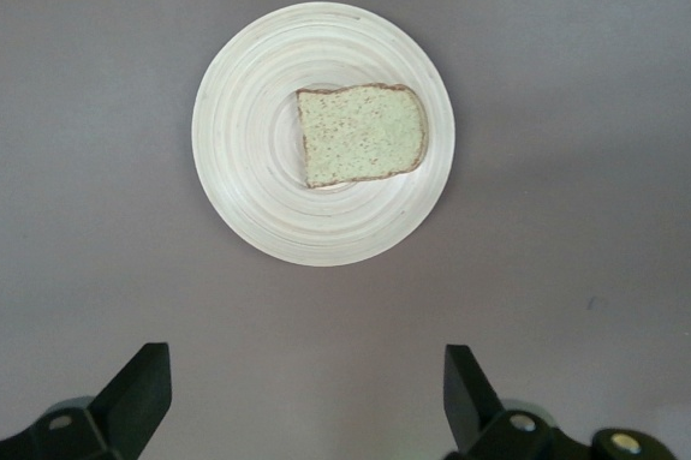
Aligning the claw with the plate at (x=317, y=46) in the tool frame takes 1 cm left and 20 cm up.
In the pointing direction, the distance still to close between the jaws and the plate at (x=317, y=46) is 39 cm.
